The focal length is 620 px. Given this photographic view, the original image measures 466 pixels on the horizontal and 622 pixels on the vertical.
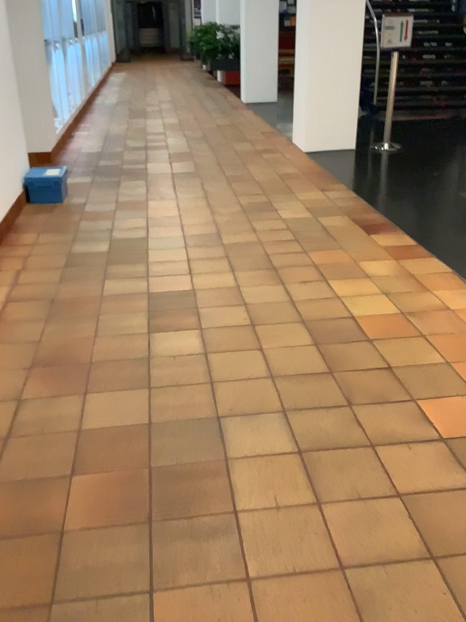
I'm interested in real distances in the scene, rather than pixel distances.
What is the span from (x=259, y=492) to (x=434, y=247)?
2613 mm

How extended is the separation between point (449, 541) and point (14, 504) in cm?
129

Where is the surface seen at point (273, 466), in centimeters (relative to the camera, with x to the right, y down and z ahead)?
(13, 51, 203)

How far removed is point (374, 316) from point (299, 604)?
1736 millimetres

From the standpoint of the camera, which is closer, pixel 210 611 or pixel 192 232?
pixel 210 611

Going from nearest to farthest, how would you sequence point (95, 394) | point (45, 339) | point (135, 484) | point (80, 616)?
point (80, 616)
point (135, 484)
point (95, 394)
point (45, 339)

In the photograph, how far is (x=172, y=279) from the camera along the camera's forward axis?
354 centimetres

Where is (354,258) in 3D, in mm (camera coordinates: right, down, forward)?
(750, -323, 3809)

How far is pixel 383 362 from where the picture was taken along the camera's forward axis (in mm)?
2636

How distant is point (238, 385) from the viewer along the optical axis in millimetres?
2500

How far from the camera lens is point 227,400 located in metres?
2.41

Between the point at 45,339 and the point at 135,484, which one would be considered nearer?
the point at 135,484

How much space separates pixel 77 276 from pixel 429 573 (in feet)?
8.51

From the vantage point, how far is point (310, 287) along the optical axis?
11.2ft

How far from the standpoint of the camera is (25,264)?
3788 millimetres

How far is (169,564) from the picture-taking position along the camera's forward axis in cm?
168

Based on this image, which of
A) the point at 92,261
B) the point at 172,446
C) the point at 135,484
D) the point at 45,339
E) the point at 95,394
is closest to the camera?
the point at 135,484

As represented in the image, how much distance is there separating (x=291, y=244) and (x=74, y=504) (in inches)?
101

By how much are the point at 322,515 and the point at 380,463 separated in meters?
0.32

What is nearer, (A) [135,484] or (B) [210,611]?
(B) [210,611]

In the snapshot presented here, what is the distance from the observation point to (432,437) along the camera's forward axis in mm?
2150

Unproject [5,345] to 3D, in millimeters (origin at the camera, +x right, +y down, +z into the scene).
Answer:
(-1052, 159, 2843)

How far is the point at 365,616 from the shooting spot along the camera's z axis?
1520 millimetres
